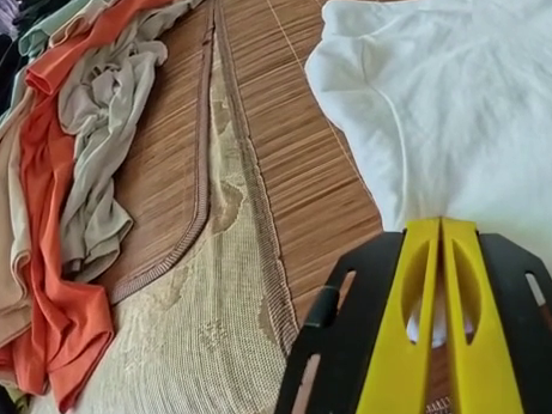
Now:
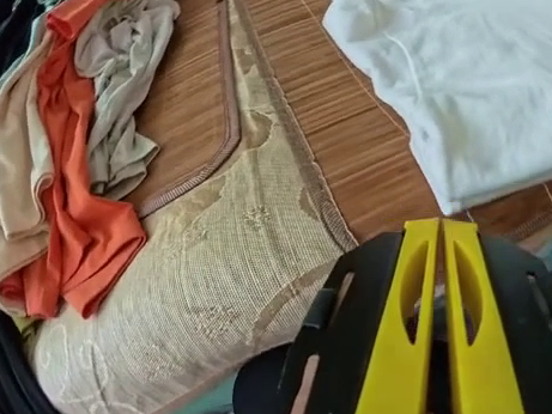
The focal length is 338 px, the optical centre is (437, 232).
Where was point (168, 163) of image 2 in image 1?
[140, 240]
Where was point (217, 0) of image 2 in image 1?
[203, 42]
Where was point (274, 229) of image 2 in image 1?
[230, 351]
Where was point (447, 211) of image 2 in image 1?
hidden
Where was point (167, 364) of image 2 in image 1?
out of view
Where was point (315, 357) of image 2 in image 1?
on the gripper
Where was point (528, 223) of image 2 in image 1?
hidden
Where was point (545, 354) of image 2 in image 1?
on the gripper
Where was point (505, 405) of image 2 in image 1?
on the gripper
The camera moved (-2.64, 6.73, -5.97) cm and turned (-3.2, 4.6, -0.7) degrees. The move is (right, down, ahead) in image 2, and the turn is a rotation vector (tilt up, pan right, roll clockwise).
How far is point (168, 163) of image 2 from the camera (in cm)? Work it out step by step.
Match in image 1: (140, 240)
Lens distortion: too large to triangulate
Depth ≈ 29.8 cm
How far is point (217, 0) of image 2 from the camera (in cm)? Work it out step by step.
Match in image 1: (203, 42)
Lens distortion: too large to triangulate
Depth ≈ 43.8 cm
